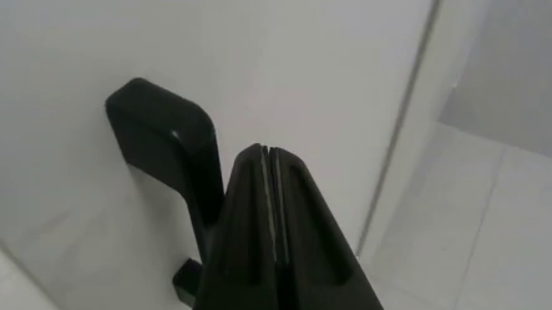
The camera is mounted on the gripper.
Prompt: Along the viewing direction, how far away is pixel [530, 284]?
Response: 34.7 inches

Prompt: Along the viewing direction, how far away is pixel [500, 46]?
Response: 38.2 inches

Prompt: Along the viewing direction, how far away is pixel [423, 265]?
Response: 35.4 inches

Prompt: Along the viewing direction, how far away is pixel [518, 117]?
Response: 41.1 inches

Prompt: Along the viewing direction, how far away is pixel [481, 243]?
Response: 37.5 inches

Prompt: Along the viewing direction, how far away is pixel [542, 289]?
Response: 34.4 inches

